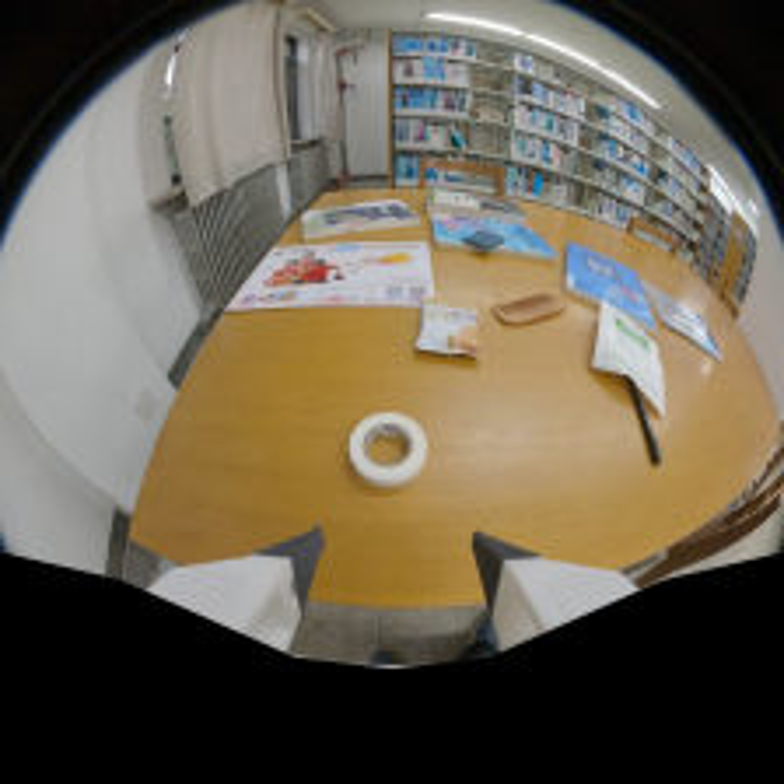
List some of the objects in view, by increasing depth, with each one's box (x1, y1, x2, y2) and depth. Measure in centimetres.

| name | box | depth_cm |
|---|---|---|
| white tape roll | [350, 413, 427, 486] | 24.1 |
| magazine | [592, 301, 665, 416] | 33.2 |
| white green packet | [416, 304, 480, 357] | 35.3 |
| brown wooden tray | [490, 294, 567, 326] | 40.3 |
| magazine | [228, 242, 434, 312] | 45.7 |
| blue book | [564, 242, 658, 332] | 47.6 |
| magazine | [430, 214, 556, 262] | 56.9 |
| magazine | [301, 200, 420, 242] | 61.9 |
| magazine | [427, 189, 525, 224] | 66.5 |
| wooden chair | [420, 158, 504, 196] | 104.7 |

